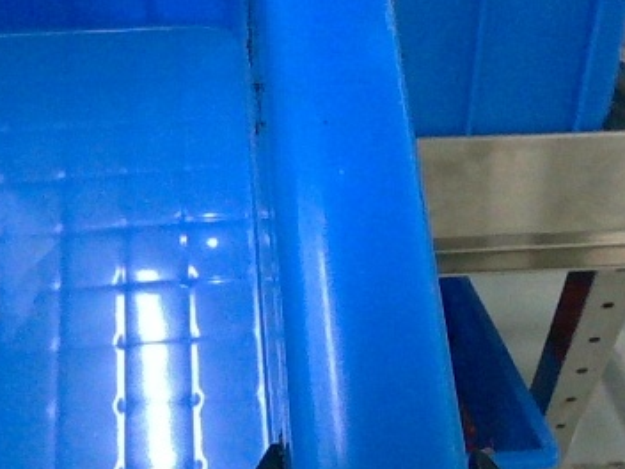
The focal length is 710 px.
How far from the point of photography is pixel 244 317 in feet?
0.791

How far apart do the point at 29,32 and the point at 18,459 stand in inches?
6.52

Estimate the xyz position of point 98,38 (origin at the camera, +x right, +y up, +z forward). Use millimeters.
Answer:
(-83, 76, 284)

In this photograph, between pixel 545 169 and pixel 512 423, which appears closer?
pixel 545 169

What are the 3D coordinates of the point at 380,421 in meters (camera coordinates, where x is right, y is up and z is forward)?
(0.007, -0.019, 0.071)

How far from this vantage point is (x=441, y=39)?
43.4cm

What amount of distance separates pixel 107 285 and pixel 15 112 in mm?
79

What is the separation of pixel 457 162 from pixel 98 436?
0.275m

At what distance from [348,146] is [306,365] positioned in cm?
2.5

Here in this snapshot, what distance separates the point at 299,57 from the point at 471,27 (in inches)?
14.72

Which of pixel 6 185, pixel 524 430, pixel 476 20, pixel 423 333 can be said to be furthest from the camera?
pixel 524 430

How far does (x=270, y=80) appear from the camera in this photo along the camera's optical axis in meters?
0.086

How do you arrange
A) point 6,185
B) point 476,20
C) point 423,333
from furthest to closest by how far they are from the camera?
point 476,20
point 6,185
point 423,333

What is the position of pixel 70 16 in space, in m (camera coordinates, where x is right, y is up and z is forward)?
(-0.093, 0.083, 0.279)

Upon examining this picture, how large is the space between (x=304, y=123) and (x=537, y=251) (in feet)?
1.397

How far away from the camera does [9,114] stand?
0.268m

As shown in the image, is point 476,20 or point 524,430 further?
point 524,430

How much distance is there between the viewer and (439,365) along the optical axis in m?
0.074

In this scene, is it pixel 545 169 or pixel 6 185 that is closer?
pixel 6 185

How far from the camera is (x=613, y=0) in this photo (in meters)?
0.461

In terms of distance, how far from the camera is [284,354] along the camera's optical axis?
0.076 metres

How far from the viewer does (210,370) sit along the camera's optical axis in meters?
0.232

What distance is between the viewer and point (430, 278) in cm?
7.7
